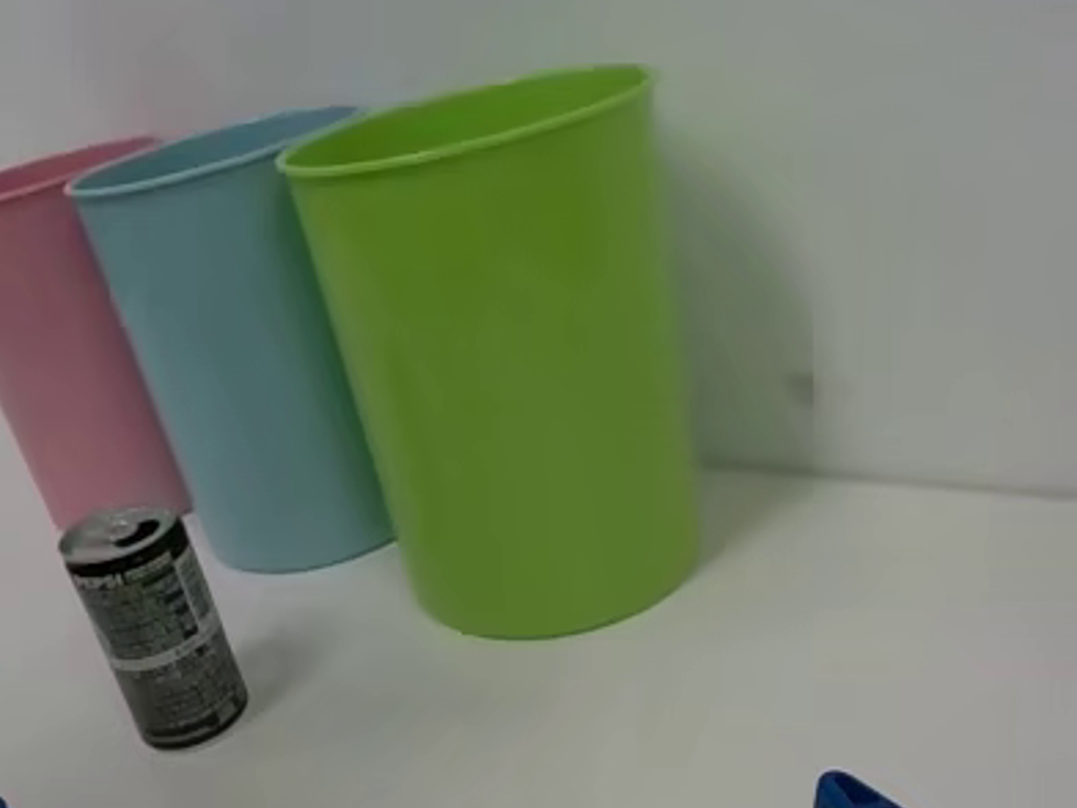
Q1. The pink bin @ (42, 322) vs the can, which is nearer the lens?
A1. the can

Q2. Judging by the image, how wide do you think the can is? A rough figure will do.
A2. 50 millimeters

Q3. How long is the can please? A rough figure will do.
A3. 109 millimeters

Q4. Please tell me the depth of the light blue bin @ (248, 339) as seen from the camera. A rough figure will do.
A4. 538 millimeters

